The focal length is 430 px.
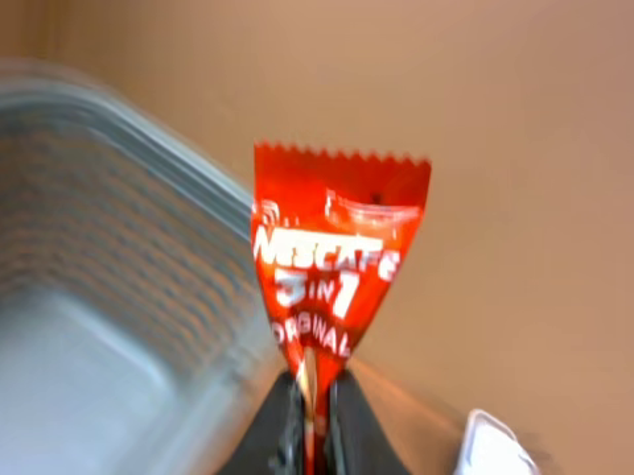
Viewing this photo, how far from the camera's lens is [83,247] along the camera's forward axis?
1.556 feet

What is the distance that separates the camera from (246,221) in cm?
39.7

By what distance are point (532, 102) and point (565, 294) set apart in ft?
0.84

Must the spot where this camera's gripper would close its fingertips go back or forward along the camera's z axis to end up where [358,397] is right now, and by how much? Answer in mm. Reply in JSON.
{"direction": "back", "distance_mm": 17}

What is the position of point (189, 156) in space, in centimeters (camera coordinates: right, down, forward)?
(-11.9, -7.6, 40.0)

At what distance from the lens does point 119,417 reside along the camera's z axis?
1.451 ft

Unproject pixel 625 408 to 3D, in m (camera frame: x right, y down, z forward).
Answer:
(0.435, 0.241, 0.596)

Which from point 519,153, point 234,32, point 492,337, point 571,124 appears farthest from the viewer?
point 492,337

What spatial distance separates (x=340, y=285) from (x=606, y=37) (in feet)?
1.55

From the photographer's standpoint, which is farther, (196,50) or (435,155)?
(196,50)

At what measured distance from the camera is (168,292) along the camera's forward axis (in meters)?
0.47

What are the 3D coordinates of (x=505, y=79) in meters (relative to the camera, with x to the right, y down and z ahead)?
(0.202, -0.169, 0.456)

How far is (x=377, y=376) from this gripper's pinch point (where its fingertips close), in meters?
0.65

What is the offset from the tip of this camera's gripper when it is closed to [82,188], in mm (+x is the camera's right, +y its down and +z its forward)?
(-235, -84, 335)

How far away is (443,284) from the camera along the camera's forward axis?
0.60 m

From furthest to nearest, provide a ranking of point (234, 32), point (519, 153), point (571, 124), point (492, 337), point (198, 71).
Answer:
point (492, 337) > point (198, 71) > point (234, 32) > point (519, 153) > point (571, 124)

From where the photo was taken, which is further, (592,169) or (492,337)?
(492,337)

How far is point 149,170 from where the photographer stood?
16.11 inches

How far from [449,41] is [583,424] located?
1.894 ft

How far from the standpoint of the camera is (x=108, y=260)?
1.561ft

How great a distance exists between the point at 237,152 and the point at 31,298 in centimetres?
30.9

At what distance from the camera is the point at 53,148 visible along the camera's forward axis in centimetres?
39.2

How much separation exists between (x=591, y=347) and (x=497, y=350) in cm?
11.9

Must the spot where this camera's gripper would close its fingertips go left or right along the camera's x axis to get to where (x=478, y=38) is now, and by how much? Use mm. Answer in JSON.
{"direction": "right", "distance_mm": 170}

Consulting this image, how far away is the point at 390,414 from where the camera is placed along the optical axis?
2.171ft

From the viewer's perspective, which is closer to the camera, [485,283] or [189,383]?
[189,383]
